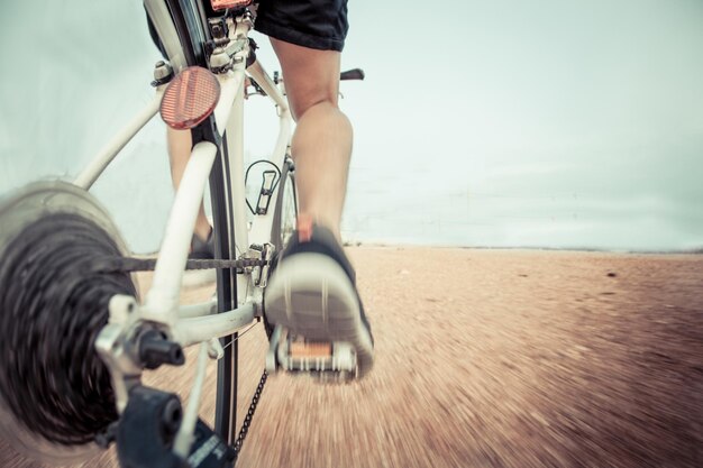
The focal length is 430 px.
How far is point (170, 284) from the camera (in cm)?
36.9
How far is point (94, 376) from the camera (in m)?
0.381
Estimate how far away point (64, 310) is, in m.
0.369
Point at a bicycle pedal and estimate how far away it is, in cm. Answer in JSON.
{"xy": [311, 357], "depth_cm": 49.1}
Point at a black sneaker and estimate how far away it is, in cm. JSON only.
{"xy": [319, 293], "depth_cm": 43.2}
